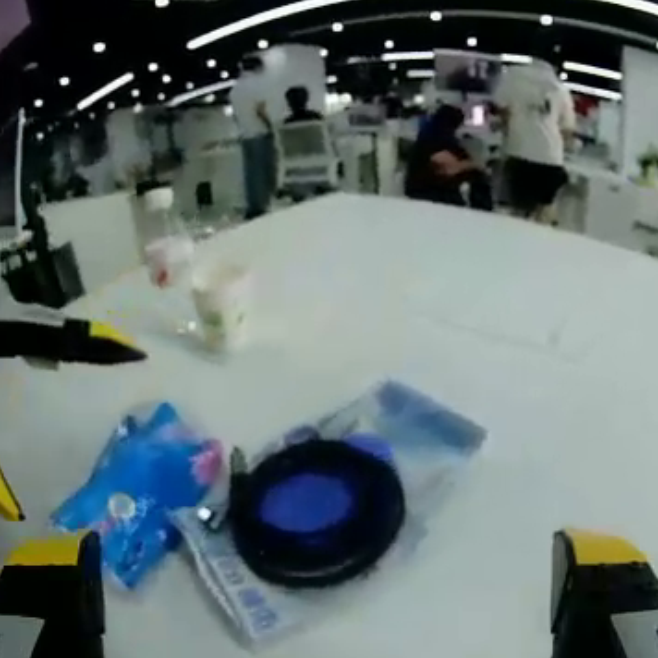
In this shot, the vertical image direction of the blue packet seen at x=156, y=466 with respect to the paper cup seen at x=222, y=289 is down.
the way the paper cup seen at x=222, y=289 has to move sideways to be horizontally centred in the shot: right.
